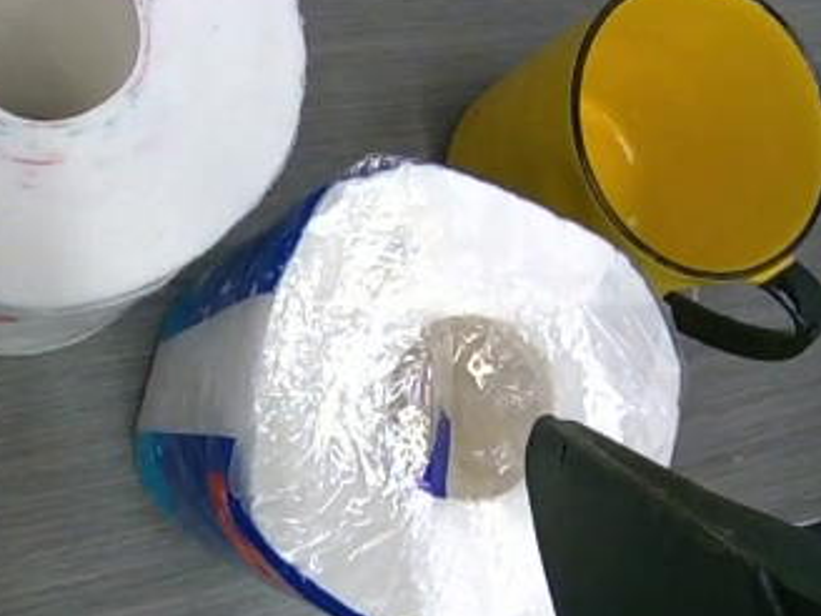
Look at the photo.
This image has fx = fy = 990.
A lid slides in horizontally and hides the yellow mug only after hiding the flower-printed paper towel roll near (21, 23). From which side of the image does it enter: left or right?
left
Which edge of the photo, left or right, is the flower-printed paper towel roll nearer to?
left
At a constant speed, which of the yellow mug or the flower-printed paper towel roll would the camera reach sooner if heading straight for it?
the flower-printed paper towel roll
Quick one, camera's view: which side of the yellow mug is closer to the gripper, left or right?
left
